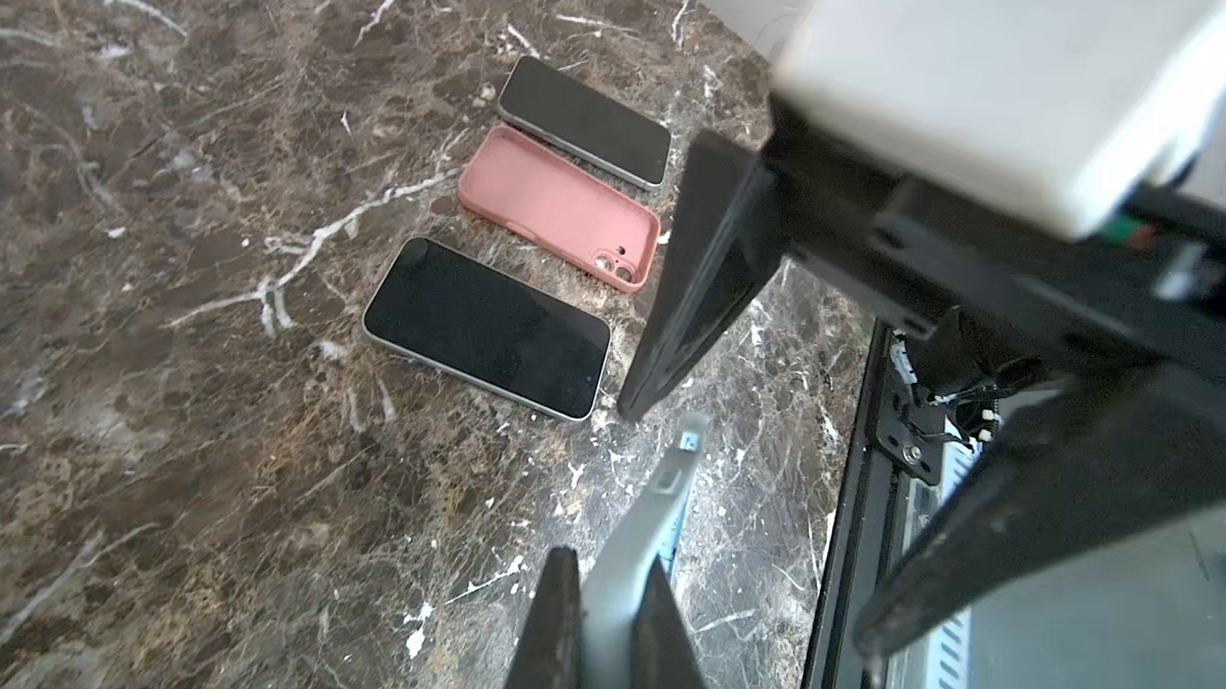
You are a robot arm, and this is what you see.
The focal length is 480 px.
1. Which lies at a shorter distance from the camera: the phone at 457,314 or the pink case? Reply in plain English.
It's the phone.
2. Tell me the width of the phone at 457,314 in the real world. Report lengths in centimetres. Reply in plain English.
Something like 7.0 cm.
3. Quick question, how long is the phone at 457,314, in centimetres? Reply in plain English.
Around 14.7 cm, longest side.
